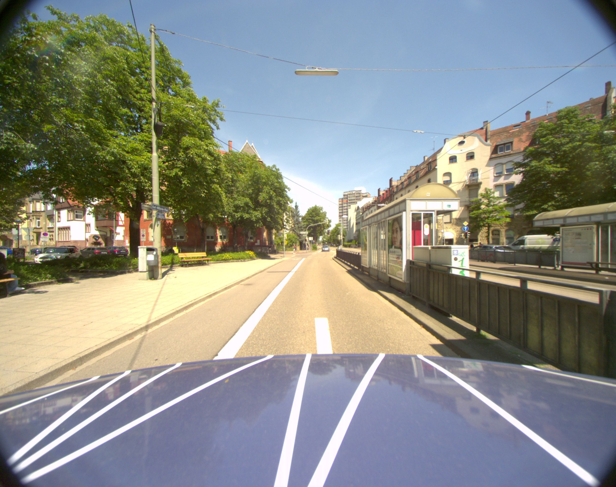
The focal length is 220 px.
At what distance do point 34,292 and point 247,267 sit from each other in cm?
908

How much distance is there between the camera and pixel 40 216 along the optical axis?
1772 inches

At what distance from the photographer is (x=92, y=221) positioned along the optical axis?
4128 cm

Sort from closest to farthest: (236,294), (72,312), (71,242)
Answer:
(72,312) < (236,294) < (71,242)

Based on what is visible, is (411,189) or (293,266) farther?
(411,189)

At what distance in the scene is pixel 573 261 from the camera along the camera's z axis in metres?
10.0

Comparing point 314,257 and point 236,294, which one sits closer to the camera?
point 236,294

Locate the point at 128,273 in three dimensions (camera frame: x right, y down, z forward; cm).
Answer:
(-851, 128, 1017)

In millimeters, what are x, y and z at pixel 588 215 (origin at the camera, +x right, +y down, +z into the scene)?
(11035, -1217, 8554)

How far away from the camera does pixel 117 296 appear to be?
6.43 m

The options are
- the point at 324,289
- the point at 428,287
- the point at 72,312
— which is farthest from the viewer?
the point at 324,289

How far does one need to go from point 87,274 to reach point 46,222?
184 ft

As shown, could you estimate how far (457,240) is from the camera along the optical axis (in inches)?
1473

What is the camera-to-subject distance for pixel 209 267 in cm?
1414

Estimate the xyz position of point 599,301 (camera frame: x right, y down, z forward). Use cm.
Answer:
(809, 153, 602)

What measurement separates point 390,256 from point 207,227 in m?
34.1

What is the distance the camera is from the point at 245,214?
21.0 m

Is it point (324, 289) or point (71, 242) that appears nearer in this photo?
point (324, 289)

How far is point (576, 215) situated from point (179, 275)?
1788 centimetres

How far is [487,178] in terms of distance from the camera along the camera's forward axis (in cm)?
3489

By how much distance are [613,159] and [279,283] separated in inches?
906

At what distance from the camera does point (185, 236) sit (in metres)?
32.6

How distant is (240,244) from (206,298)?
32378mm
